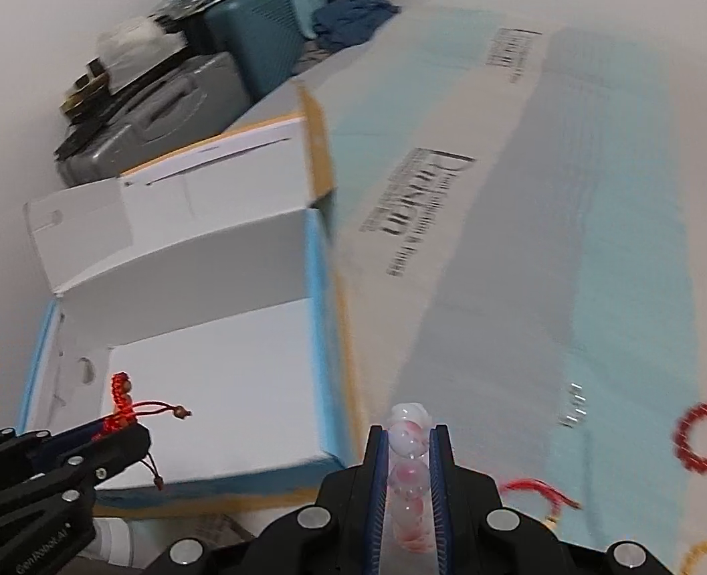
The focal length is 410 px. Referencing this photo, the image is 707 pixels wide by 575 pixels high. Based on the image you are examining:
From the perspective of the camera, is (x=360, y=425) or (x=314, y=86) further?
(x=314, y=86)

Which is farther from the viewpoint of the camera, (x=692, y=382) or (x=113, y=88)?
(x=113, y=88)

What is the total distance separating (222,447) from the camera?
14.34 inches

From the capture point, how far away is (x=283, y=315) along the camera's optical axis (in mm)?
449

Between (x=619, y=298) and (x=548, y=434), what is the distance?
0.584ft

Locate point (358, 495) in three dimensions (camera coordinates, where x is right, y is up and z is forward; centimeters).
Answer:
(0.0, -4.5, 8.1)

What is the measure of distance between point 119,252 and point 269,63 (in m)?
0.65

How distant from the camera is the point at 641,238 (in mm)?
420

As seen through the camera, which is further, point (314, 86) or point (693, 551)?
point (314, 86)

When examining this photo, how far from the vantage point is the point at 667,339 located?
1.077 feet

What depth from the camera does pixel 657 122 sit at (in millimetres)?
571

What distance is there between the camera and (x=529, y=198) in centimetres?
49.9

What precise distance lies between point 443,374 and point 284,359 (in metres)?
0.16

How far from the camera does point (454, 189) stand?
53.6 centimetres

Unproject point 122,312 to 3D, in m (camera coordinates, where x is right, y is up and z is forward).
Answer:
(-0.278, -0.021, 0.439)

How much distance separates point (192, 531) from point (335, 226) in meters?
0.39

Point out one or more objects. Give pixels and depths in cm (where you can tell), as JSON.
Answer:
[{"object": "yellow ring", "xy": [706, 572]}, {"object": "red bead ring", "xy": [706, 436]}, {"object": "striped bedspread", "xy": [602, 237], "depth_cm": 43.3}, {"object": "box", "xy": [241, 385], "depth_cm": 40.4}, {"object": "red cord bracelet", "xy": [124, 405]}, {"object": "pale pink bead bracelet", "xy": [410, 472]}]

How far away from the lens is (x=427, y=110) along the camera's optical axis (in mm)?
695
